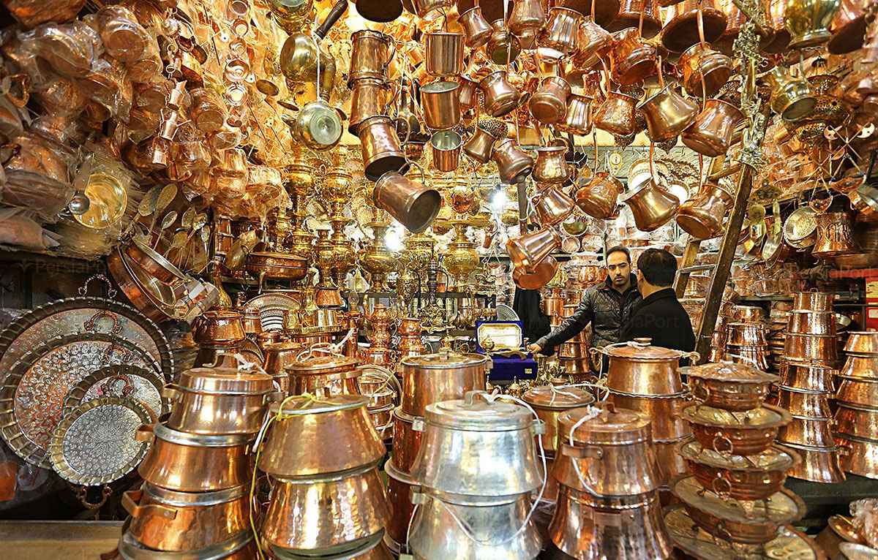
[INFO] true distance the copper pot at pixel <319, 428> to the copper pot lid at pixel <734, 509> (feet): 3.9
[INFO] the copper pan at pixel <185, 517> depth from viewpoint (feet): 4.7
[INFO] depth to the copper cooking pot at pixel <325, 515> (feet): 4.5
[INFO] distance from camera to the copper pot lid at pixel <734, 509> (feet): 4.9
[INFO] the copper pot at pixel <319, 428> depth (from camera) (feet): 4.7
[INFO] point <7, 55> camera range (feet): 5.1
